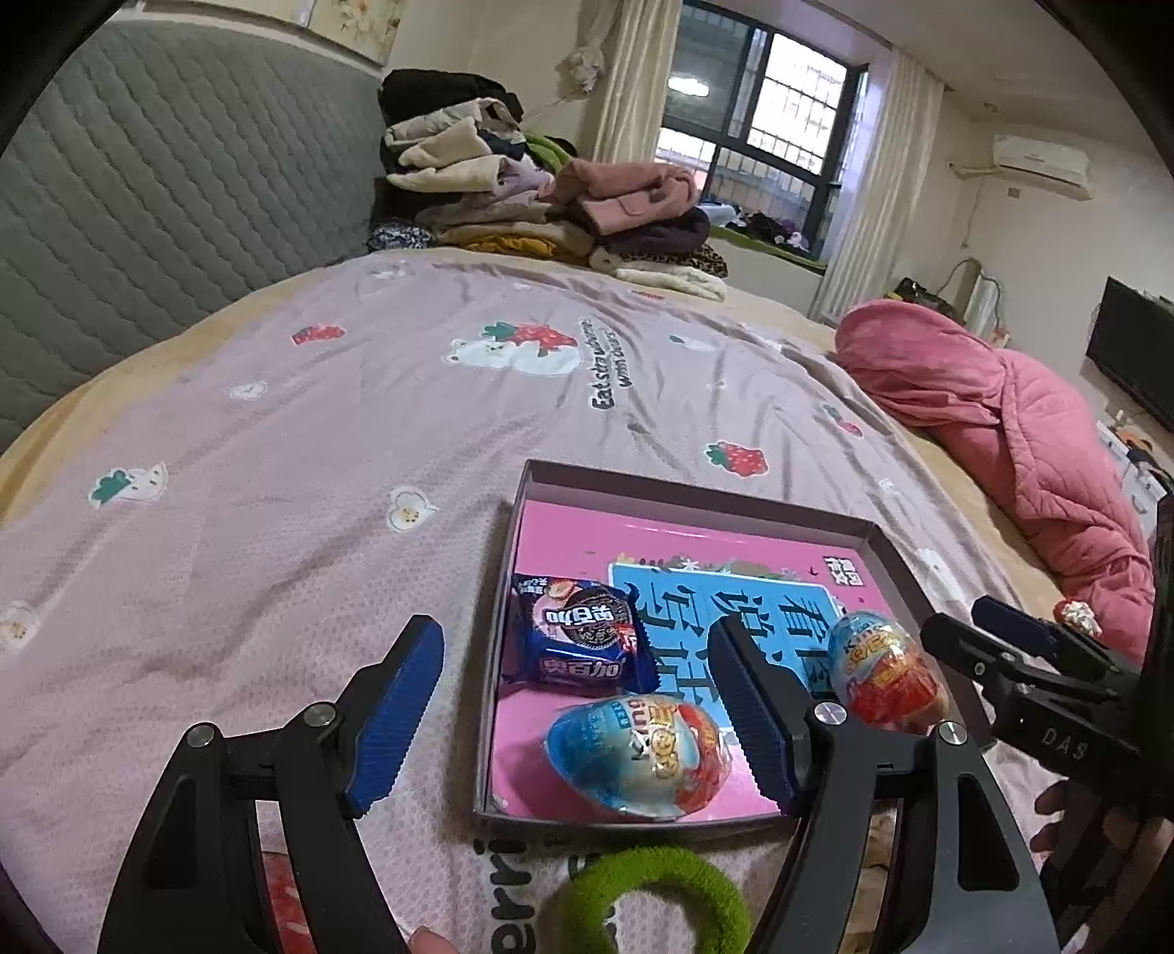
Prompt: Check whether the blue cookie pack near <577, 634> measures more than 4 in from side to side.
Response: nope

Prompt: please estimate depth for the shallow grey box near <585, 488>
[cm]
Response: approximately 31.5 cm

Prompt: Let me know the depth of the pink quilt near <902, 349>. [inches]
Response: approximately 26.8 in

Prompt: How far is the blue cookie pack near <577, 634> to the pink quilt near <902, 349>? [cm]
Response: approximately 87.0 cm

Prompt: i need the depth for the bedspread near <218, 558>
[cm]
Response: approximately 19.6 cm

